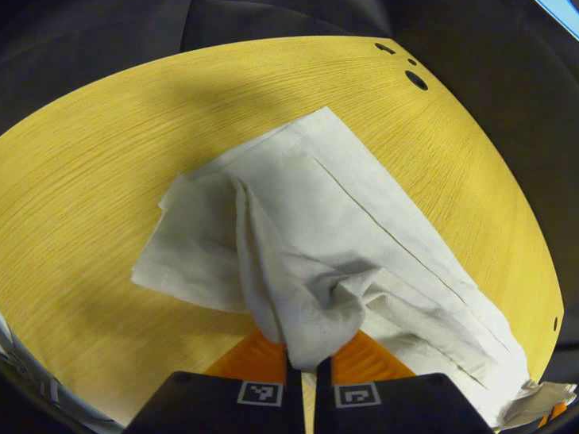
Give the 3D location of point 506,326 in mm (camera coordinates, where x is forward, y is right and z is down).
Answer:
(193, 253, 157)

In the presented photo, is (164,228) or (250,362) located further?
(164,228)

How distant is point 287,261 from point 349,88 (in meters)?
0.229

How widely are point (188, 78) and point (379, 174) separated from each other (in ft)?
0.668

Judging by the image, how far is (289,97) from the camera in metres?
0.216

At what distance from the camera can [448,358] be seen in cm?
16.1

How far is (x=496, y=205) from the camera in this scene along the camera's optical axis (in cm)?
27.7

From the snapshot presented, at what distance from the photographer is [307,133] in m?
0.203

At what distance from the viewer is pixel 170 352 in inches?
4.78

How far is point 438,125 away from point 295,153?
0.782 ft

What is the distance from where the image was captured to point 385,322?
0.162 m

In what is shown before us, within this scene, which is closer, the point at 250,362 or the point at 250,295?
the point at 250,362

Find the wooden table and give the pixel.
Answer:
[67,178]

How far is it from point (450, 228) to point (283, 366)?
0.225 meters

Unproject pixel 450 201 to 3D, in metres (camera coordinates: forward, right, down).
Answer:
(0.239, 0.177, -0.017)

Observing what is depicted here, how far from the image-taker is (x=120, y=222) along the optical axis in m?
0.136

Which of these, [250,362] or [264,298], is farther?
[264,298]

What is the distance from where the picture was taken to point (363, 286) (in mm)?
160
